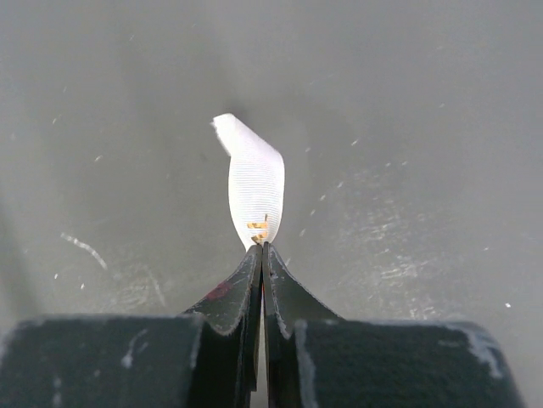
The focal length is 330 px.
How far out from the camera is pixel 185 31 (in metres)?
0.21

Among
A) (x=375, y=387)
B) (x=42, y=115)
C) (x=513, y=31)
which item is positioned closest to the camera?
(x=375, y=387)

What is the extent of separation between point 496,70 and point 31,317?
35.8cm

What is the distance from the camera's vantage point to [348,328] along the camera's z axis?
0.03 meters

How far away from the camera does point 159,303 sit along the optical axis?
0.766 feet

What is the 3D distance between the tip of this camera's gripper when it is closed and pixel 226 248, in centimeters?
8.1

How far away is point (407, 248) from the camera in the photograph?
0.22 meters

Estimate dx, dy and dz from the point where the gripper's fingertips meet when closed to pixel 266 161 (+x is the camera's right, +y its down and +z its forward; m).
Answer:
(0.001, -0.044, 0.030)

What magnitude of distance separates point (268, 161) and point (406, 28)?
0.404 feet

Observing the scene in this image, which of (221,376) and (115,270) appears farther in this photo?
(115,270)

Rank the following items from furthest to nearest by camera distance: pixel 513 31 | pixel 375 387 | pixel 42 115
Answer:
pixel 42 115 → pixel 513 31 → pixel 375 387

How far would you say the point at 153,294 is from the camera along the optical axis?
233 mm

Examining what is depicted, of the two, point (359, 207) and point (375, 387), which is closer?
point (375, 387)

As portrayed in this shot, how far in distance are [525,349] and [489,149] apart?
0.440 feet

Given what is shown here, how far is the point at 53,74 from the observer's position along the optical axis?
0.734ft

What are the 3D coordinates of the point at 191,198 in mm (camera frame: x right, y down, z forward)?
(-54, -6, 224)

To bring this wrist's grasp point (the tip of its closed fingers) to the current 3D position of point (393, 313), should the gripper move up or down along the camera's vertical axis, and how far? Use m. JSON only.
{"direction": "down", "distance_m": 0.051}

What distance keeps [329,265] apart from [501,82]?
0.511 ft

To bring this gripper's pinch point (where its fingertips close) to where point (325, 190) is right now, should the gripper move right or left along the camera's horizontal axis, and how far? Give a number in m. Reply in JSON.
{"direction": "right", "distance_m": 0.039}

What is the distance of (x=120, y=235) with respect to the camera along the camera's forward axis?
23.1 cm

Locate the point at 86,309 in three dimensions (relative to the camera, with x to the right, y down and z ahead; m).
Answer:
(-0.133, 0.074, 0.238)

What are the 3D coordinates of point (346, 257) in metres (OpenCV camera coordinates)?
(0.050, 0.034, 0.220)

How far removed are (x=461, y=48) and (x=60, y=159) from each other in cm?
27.3

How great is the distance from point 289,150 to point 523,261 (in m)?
0.17

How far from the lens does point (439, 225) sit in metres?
0.21

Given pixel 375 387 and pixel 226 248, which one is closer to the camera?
pixel 375 387

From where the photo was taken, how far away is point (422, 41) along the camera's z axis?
8.00 inches
